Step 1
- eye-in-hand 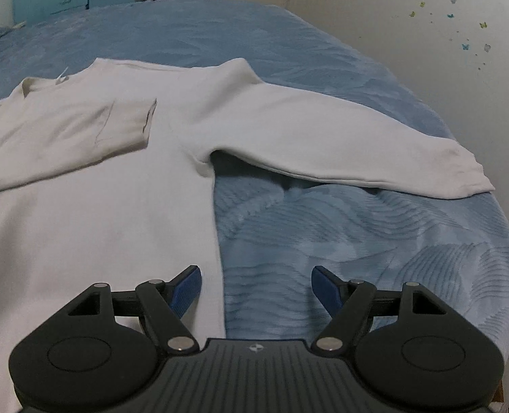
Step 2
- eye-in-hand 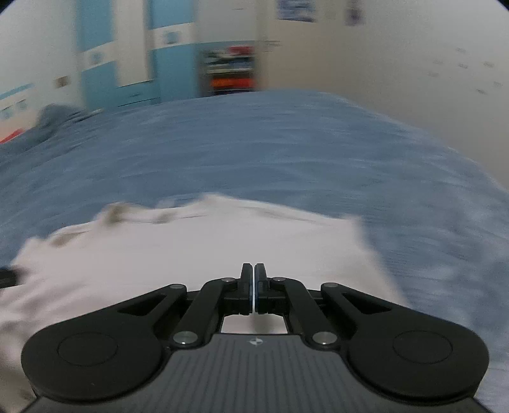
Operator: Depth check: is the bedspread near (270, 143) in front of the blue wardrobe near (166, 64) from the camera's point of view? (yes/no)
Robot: yes
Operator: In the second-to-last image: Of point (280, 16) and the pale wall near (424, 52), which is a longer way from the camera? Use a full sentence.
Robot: For point (280, 16) versus the pale wall near (424, 52), the deeper object is the pale wall near (424, 52).
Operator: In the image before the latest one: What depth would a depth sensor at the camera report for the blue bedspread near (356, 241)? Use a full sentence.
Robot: Along the camera's viewing axis, the blue bedspread near (356, 241) is 18.5 centimetres out.
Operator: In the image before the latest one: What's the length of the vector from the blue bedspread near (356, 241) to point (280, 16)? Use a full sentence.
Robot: The distance separating the blue bedspread near (356, 241) and point (280, 16) is roughly 82.7 centimetres.
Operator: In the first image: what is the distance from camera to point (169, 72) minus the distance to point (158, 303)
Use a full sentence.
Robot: From the camera, point (169, 72) is more distant than point (158, 303) by 21.8 centimetres.
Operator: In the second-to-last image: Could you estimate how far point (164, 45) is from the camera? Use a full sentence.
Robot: The image puts point (164, 45) at a depth of 42.4 centimetres.
